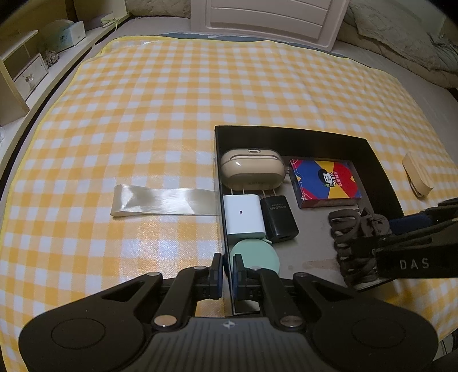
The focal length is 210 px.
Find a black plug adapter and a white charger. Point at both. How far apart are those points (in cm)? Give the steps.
Black plug adapter: at (280, 225), depth: about 21.0 cm
White charger: at (242, 209), depth: about 20.6 cm
Gap in the image plane: about 4.2 cm
Depth gap = 21.0 - 20.6 = 0.4 cm
Straight-line distance = sqrt(gap in the image plane^2 + depth gap^2) = sqrt(4.2^2 + 0.4^2) = 4.2 cm
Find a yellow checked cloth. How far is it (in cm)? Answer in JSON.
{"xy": [139, 111], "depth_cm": 29.1}
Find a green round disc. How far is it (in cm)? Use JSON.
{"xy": [256, 252], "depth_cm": 19.7}
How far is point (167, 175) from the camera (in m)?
0.245
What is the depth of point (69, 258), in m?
0.182
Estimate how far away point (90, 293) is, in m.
0.170
